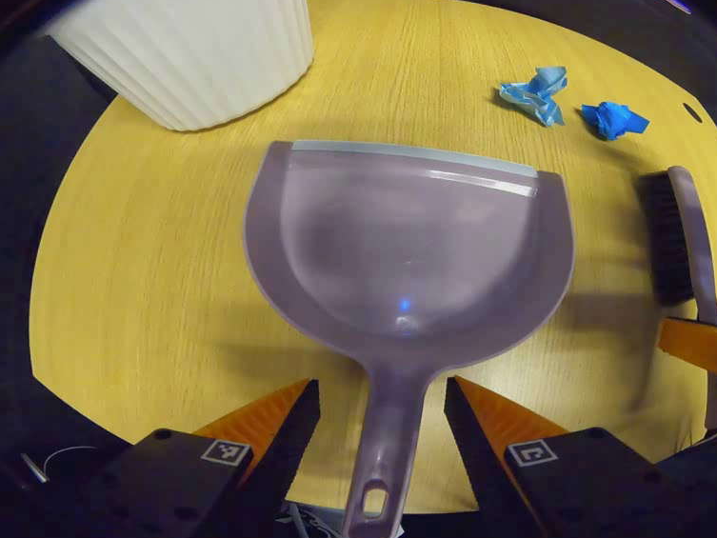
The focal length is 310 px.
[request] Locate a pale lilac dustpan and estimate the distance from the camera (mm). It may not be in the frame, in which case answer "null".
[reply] (x=404, y=242), 187mm
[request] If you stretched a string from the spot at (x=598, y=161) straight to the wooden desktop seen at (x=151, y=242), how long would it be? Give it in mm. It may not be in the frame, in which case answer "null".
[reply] 390mm.
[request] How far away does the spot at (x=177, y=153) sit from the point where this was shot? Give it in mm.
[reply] 214mm.
